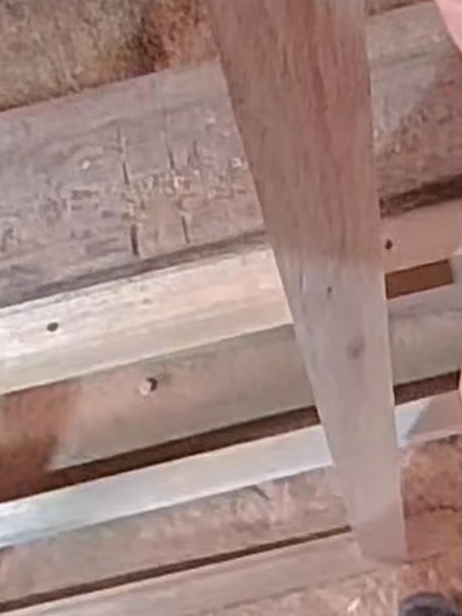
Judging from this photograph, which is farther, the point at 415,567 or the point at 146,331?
the point at 415,567

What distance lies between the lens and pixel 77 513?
4.056 ft

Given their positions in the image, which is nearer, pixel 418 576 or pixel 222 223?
pixel 222 223

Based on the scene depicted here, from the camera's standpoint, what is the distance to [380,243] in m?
0.622

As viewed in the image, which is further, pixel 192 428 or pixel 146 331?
pixel 192 428

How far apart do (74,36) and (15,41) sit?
0.230 feet

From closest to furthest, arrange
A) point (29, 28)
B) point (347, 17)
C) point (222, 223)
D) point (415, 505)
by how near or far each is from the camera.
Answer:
point (347, 17), point (222, 223), point (29, 28), point (415, 505)

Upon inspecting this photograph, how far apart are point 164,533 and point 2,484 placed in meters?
0.231

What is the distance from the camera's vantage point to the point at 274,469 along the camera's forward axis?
1251mm

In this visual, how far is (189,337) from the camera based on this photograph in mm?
632

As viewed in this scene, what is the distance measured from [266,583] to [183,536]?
128mm

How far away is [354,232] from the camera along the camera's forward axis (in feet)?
1.530

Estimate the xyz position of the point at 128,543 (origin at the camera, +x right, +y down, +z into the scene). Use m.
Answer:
(-0.133, 0.308, 1.368)

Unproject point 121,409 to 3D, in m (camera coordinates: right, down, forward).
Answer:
(-0.141, 0.129, 1.319)

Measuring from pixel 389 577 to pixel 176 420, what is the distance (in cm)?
34.0

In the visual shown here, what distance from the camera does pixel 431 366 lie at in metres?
1.335

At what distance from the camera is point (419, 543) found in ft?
4.193

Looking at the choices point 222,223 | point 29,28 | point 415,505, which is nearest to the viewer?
point 222,223

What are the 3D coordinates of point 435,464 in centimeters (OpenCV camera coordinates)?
(27.2, 20.5, 131.3)

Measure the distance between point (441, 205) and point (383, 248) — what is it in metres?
0.049

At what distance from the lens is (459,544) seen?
1.270 meters

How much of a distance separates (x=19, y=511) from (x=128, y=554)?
19.3 cm

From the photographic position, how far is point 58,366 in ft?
2.102
